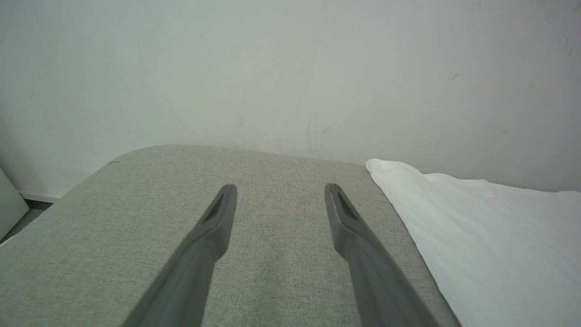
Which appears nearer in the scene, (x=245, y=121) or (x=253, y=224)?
(x=253, y=224)

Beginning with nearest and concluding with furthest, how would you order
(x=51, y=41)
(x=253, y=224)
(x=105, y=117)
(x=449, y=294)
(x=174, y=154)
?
1. (x=449, y=294)
2. (x=253, y=224)
3. (x=174, y=154)
4. (x=51, y=41)
5. (x=105, y=117)

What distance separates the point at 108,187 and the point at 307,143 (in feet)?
1.091

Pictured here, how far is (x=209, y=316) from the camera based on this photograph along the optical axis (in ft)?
0.450

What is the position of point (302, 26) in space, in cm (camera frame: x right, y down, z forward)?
(2.2, -20.6, 34.8)

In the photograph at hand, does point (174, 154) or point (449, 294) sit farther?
point (174, 154)

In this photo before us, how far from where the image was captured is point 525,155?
1.455ft

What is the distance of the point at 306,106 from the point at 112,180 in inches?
12.46

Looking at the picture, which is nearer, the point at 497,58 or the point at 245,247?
the point at 245,247

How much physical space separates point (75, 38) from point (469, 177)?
82.8 cm

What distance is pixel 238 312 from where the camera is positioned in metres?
0.140

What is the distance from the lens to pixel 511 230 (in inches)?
8.39

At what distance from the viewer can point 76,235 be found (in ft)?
0.609

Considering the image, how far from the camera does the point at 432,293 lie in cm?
15.4

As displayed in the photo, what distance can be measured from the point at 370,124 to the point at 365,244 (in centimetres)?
39.5

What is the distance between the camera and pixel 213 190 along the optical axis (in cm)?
24.2

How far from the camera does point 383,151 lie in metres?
0.462

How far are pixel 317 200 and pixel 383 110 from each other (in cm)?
26.6

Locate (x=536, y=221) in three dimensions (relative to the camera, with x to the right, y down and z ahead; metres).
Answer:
(0.274, 0.071, 0.231)

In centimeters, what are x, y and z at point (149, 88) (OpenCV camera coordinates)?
(-27.0, -13.3, 42.8)

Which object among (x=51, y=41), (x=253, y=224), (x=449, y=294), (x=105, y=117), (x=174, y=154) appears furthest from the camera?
(x=105, y=117)

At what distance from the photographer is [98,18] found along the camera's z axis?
0.360 meters

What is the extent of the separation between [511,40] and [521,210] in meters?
0.277
